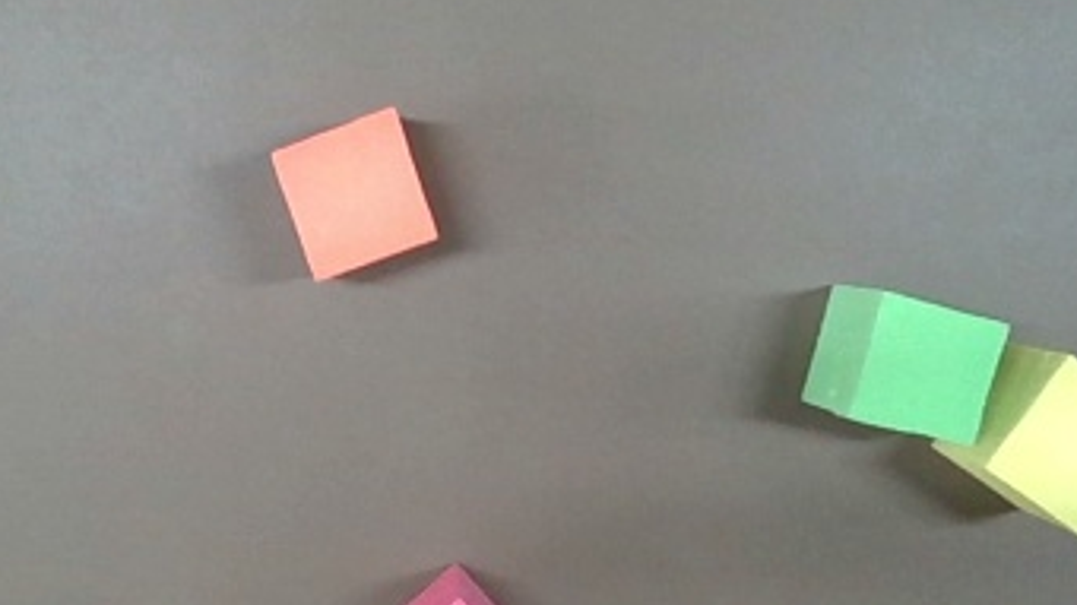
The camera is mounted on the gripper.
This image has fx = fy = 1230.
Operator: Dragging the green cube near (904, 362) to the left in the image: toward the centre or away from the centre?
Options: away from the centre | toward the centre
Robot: toward the centre
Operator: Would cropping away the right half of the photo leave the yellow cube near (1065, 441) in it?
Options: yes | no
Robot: no
